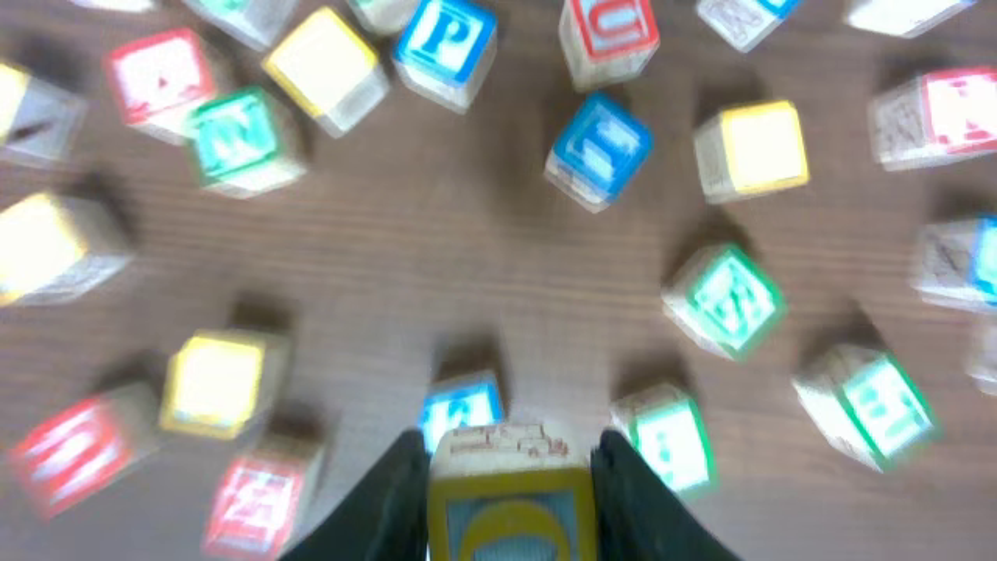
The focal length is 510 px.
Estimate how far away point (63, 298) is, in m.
0.226
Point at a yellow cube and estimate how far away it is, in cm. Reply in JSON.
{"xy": [64, 243], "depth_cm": 19.6}
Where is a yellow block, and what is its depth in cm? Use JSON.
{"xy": [323, 59], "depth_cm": 19.6}
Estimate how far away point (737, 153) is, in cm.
20.0
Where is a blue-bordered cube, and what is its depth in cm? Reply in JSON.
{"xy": [603, 145], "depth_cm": 19.8}
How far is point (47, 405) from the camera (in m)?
0.227
